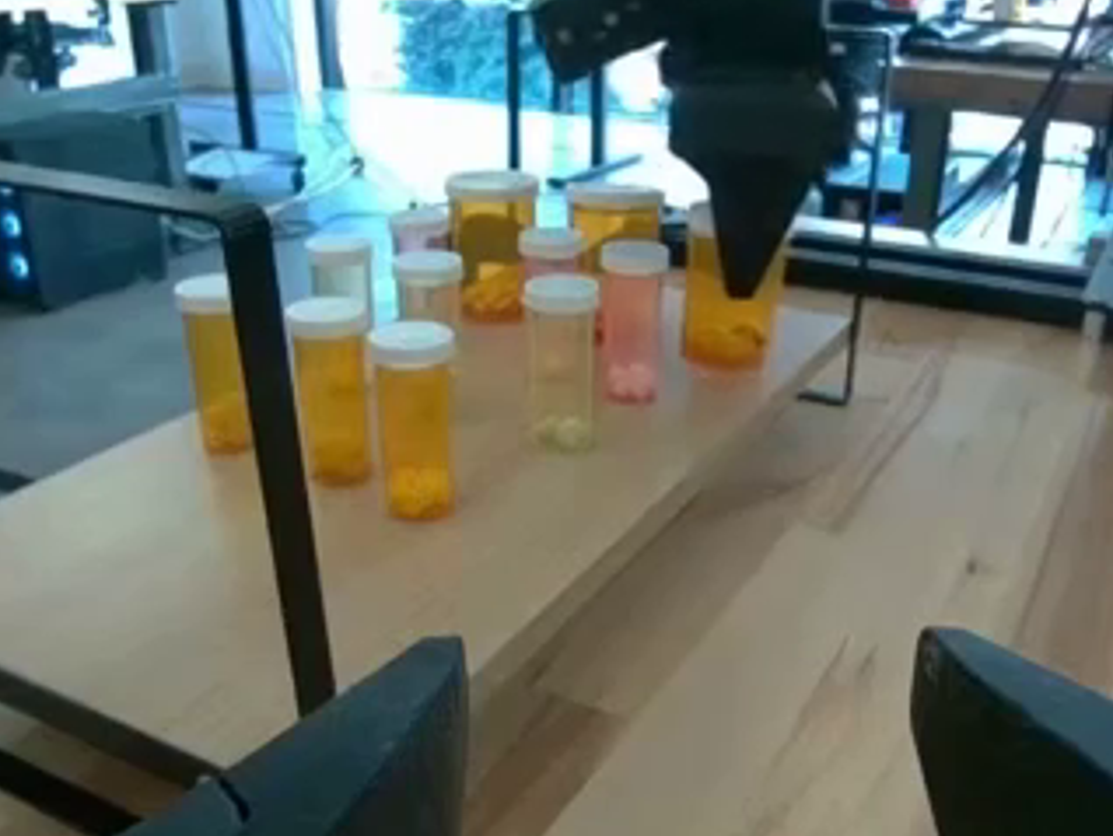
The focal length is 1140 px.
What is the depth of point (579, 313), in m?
0.41
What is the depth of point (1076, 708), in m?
0.09
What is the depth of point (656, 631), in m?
0.40
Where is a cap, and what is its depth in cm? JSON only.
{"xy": [414, 348], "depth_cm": 36.6}
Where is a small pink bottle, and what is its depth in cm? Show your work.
Position in the image: (631, 260)
Edge pixels: (635, 243), (635, 400)
Span in pixels = 400 - 243 = 157 px
True span ≈ 6.3 cm
Depth = focal length * true span / span in pixels = 1140 * 6.3 / 157 = 45.7 cm
